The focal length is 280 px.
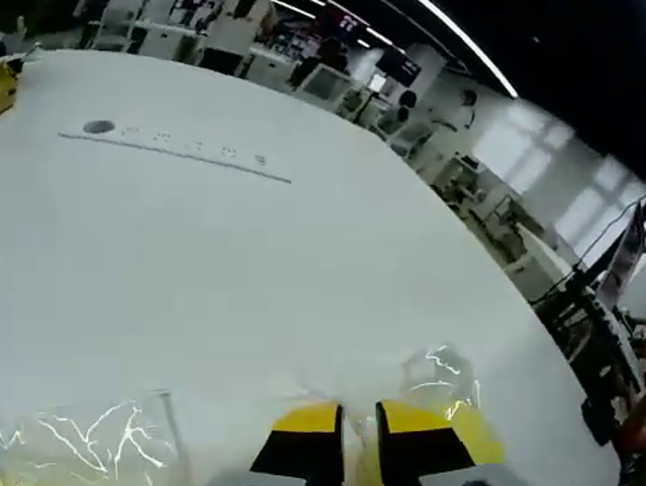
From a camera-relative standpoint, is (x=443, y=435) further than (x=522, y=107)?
No

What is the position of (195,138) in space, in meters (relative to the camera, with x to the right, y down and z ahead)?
(-0.155, -0.127, 0.301)

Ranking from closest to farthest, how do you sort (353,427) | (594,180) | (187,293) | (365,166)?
(353,427)
(187,293)
(365,166)
(594,180)

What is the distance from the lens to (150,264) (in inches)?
6.00

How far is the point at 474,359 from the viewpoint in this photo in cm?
22.1

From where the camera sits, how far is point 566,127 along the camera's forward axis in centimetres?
311.4

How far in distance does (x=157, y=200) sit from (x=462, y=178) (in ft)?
15.283

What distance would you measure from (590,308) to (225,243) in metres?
0.633

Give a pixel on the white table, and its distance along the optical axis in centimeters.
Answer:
(195, 257), 17.4 centimeters

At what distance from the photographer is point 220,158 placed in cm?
29.1

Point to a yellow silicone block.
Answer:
(456, 425)

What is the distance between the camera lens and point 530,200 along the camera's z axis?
3.614m

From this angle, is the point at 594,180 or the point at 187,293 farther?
the point at 594,180

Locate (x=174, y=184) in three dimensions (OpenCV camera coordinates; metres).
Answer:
(-0.131, -0.053, 0.221)

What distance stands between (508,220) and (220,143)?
4660 mm

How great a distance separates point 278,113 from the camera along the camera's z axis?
22.00 inches

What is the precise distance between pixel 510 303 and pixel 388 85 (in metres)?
3.476

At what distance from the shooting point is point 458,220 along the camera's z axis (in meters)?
0.586

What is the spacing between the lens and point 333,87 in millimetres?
2257
